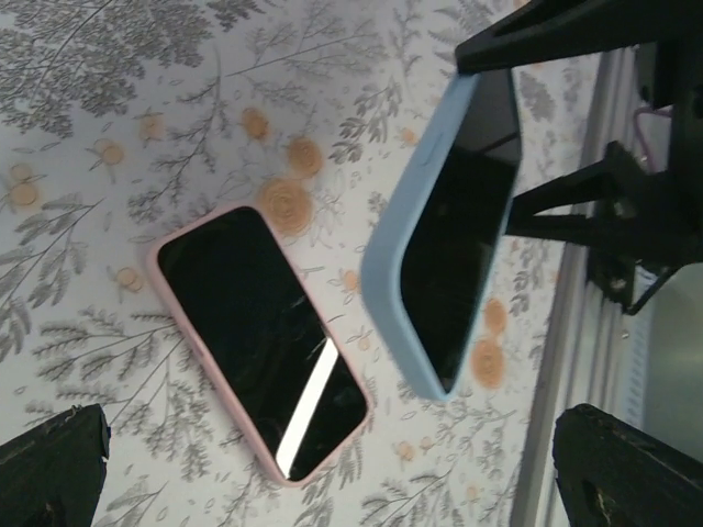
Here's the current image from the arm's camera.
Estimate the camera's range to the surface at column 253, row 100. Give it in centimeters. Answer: 30.2 centimeters
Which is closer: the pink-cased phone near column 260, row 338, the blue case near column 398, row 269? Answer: the blue case
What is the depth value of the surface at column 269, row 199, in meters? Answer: 0.294 meters
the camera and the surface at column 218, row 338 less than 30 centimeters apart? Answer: yep
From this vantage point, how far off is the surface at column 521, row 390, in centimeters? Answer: 39.6 centimeters
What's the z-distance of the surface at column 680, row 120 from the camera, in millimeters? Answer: 191 millimeters
